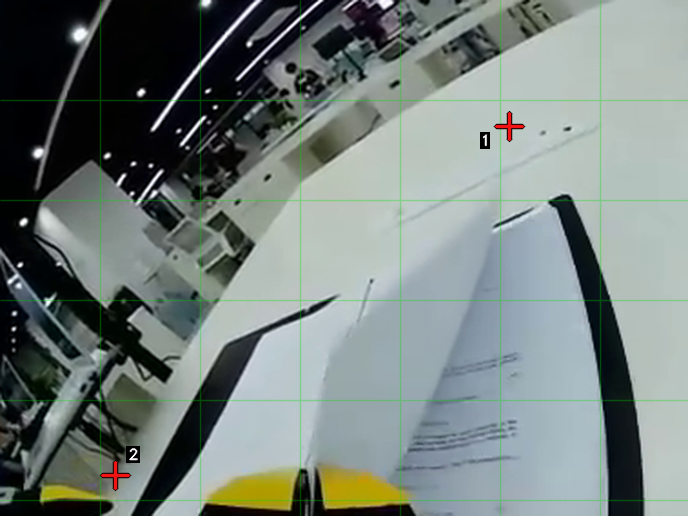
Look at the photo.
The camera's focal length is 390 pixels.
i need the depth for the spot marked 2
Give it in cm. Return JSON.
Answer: {"result_cm": 46.4}
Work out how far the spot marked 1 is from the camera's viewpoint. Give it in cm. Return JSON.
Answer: {"result_cm": 45.2}
